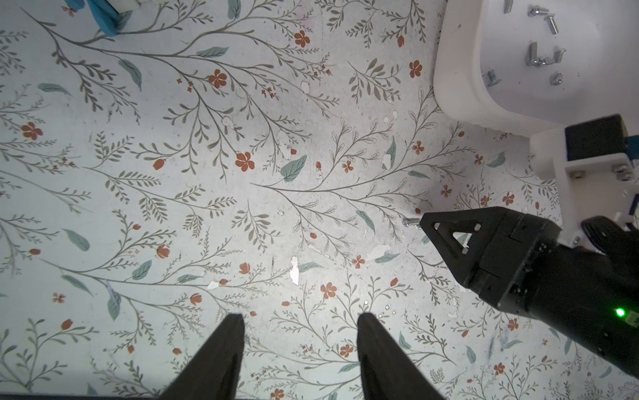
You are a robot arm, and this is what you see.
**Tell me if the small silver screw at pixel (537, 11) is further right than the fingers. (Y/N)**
Y

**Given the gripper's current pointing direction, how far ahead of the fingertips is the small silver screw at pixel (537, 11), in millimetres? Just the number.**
245

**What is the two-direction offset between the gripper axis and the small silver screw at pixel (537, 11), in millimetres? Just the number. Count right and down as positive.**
[259, -148]

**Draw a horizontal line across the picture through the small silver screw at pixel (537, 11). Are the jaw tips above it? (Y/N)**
N

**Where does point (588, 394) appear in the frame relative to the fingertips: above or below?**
below

